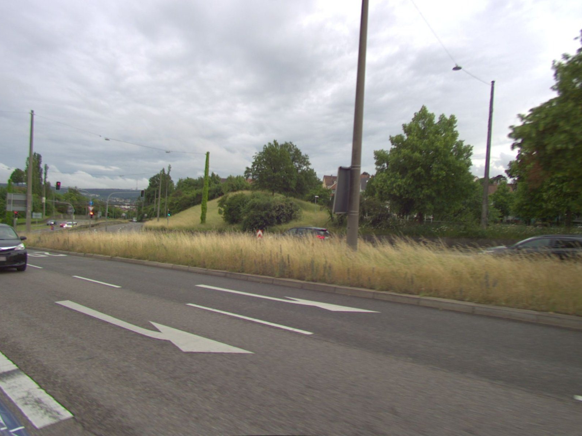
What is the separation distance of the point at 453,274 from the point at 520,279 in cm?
128

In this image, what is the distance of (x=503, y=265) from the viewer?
9.84 metres

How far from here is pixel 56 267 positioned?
1250 centimetres

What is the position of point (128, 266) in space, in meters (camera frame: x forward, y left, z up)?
(13.23, 6.05, -1.77)

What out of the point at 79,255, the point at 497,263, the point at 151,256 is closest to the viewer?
the point at 497,263

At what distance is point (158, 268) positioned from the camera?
42.6 feet

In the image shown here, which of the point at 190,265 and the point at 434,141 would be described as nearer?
the point at 190,265

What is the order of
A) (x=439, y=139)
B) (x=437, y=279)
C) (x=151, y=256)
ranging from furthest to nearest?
(x=439, y=139), (x=151, y=256), (x=437, y=279)

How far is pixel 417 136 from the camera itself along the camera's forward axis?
97.5 feet

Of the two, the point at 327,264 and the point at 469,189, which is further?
the point at 469,189

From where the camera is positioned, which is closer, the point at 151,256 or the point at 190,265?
the point at 190,265

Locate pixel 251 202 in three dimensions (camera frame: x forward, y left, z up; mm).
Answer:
(41754, 4628, 1742)

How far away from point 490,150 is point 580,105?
23837 mm

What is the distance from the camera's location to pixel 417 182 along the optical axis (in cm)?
2936

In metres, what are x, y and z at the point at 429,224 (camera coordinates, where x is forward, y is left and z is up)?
(30.32, -11.30, -0.54)

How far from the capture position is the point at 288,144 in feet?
219

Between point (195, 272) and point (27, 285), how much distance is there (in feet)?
15.5

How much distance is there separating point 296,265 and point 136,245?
969 centimetres

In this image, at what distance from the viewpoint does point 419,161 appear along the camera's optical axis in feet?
94.7

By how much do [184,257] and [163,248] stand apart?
2.24 m

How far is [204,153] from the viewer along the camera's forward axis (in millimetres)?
50727

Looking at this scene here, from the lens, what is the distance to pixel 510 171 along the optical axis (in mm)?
29017

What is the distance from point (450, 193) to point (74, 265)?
2717 centimetres
